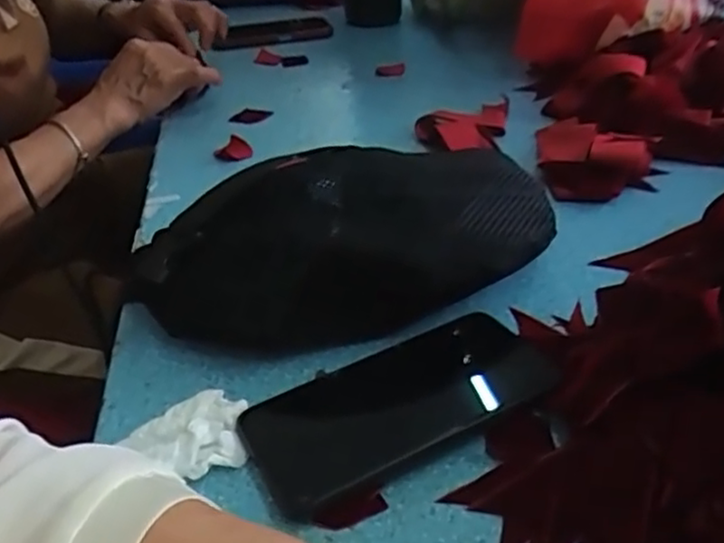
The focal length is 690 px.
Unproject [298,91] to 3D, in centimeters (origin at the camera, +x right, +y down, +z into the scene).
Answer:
(-7.1, -19.9, 75.9)

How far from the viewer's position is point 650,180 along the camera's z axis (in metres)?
0.559

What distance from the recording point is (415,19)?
95.5 cm

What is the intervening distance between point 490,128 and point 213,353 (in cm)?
35.2

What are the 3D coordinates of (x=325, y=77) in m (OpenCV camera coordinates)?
(-0.043, -0.226, 0.800)

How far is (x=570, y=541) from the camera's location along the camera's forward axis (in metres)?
0.306

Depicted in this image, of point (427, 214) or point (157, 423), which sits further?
point (427, 214)

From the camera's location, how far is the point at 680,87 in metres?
0.638

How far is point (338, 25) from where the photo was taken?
96.8 centimetres

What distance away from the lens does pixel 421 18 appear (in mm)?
948

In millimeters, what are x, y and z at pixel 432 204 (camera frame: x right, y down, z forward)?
(43, -40, 417)

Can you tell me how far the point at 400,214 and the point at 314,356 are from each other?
0.100 meters

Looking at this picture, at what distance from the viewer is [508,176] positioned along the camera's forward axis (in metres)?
0.451

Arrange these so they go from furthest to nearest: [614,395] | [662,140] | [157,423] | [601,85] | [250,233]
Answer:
[601,85]
[662,140]
[250,233]
[157,423]
[614,395]

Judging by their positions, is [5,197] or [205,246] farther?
[5,197]

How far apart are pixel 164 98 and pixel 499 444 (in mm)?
497

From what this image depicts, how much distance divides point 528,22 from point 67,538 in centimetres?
65.3

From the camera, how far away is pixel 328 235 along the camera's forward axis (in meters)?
0.392

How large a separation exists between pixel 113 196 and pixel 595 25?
58.8cm

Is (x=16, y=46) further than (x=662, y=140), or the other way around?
(x=16, y=46)

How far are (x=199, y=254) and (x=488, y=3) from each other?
633 mm

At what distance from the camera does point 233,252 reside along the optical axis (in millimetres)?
404

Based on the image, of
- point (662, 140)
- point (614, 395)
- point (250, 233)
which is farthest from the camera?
point (662, 140)
